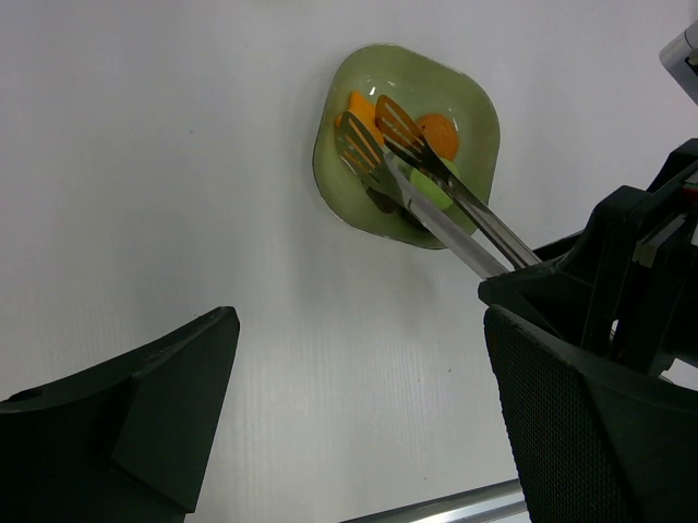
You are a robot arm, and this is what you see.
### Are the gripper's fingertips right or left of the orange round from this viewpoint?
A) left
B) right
A)

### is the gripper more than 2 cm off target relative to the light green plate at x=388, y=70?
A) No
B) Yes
B)

